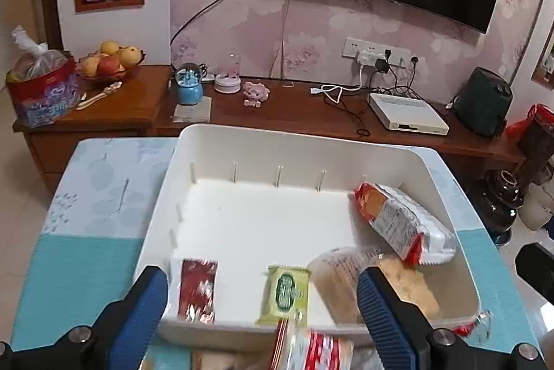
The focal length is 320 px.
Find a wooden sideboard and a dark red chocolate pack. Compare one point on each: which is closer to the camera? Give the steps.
Wooden sideboard: pixel (287, 113), depth ~ 113.7 cm
Dark red chocolate pack: pixel (199, 290), depth ~ 31.1 cm
Comparison: 31.1 < 113.7
Closer to the camera: dark red chocolate pack
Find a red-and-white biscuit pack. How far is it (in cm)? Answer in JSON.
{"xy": [403, 225], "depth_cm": 31.1}
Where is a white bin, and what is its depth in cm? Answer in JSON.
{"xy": [307, 150], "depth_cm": 39.7}
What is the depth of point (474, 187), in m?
1.257
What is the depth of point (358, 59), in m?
1.266
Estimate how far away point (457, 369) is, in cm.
5.5
